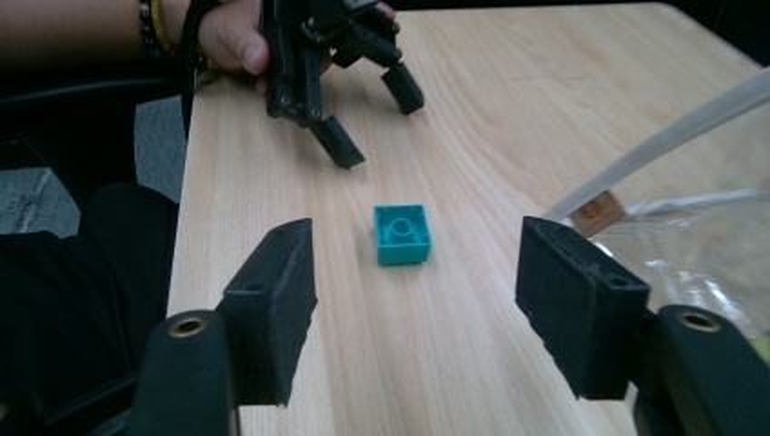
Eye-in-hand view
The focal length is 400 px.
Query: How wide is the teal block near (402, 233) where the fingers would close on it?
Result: 3 cm.
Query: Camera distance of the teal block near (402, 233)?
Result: 25 cm.
